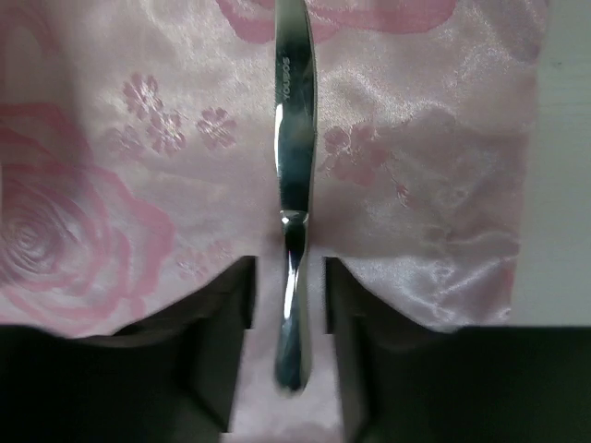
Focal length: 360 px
### Need depth of the silver knife at (294,138) from the camera.
Its depth is about 14.5 centimeters.

### Next: the spot at (115,189) or the spot at (472,149), which is closer to the camera?
The spot at (472,149).

### Report the depth value at the spot at (343,334).
9.1 centimeters or so.

